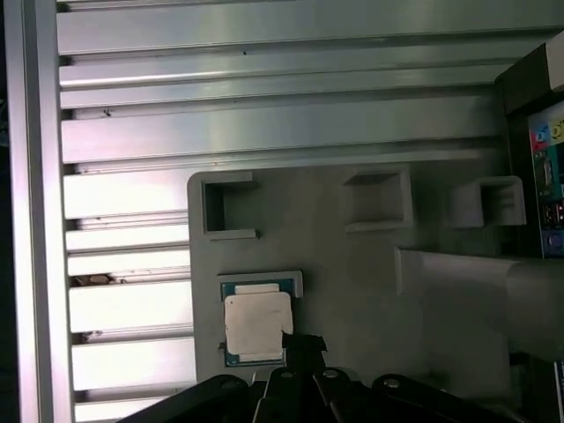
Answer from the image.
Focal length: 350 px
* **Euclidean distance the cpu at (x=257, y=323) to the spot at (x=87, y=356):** 4.9 inches.
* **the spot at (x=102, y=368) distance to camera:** 9.5 inches.
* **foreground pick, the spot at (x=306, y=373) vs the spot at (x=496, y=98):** The spot at (x=306, y=373).
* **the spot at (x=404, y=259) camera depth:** 9.2 inches.
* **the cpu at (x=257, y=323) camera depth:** 8.8 inches.
